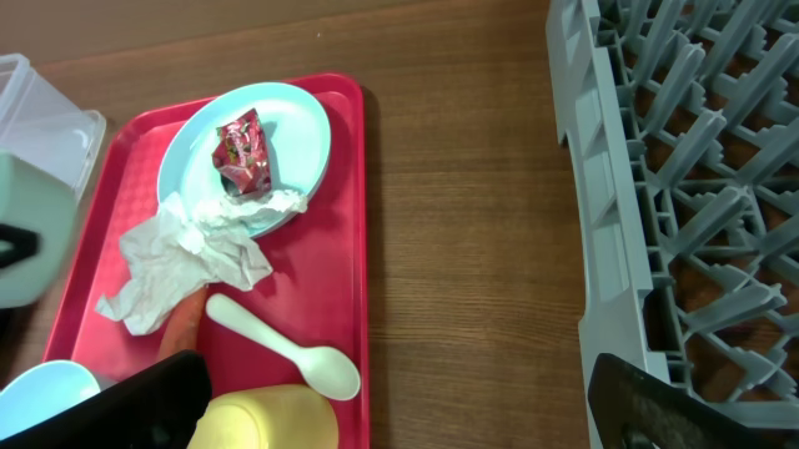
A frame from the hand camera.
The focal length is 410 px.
1. What distance is the yellow cup at 279,417 from the robot's fingertips, in centimetres? Round it. Write numbers in words.
Seventeen centimetres.
2. how much distance between gripper fingers and the pale blue plate at 292,116
Use centimetres. Round it. Write numbers in words.
Thirty-seven centimetres.
3. Looking at this frame, how far are the fingertips from the white spoon at 328,369, in centimetres? Round it. Write numbers in words.
Twenty-two centimetres.
